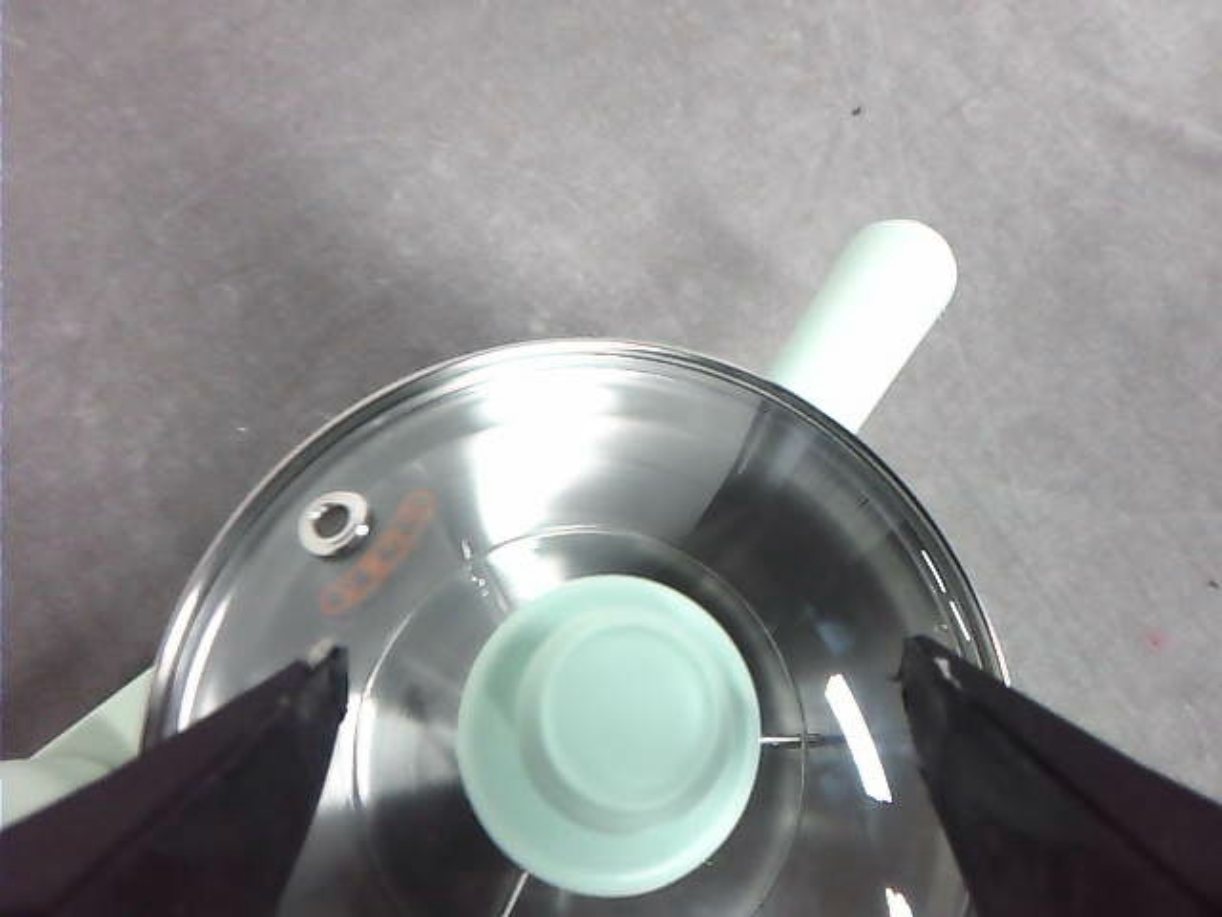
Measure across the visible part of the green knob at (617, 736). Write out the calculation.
Real span ≈ 4.9 cm
Endpoints: (459, 736), (760, 736)
Span in the image = 760 − 459 = 301 px
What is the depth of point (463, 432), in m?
0.175
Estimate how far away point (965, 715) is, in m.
0.100
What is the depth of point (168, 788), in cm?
8.5
